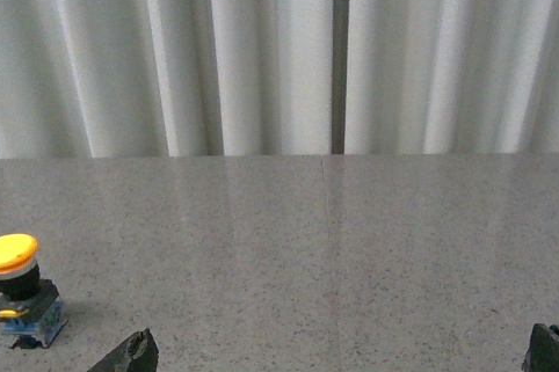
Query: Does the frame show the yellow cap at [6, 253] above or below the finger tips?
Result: Above.
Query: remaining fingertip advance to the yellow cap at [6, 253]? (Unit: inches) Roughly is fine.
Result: 7 inches.
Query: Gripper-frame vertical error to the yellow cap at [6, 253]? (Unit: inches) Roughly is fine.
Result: 3 inches down.
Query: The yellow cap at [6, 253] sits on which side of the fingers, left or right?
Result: Left.
